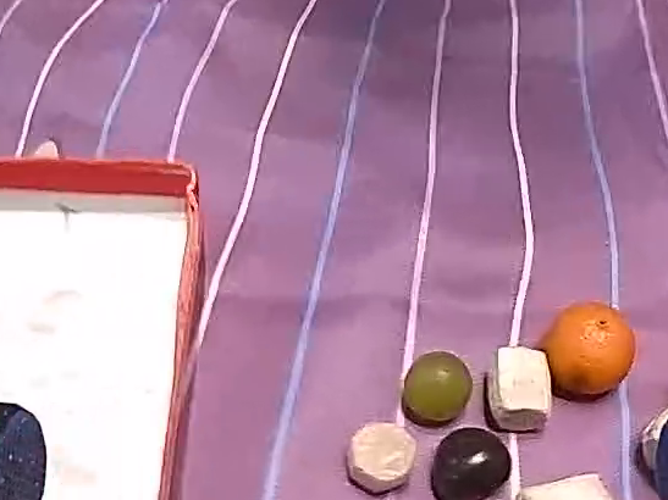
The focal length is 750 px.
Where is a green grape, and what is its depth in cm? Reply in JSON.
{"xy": [437, 388], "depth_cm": 26.2}
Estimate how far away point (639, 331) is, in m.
0.30
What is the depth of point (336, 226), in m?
0.34
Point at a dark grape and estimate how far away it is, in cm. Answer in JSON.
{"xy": [468, 467], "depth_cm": 24.1}
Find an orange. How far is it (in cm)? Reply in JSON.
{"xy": [586, 349], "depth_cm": 26.6}
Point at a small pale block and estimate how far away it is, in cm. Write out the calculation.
Location: (517, 388)
Edge pixels: (519, 346), (519, 433)
Size in the image = 433 − 346 = 87 px
Physical size ≈ 3.3 cm
Depth = focal length × physical size / size in the image = 750 × 3.3 / 87 = 28.4 cm
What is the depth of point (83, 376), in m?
0.28
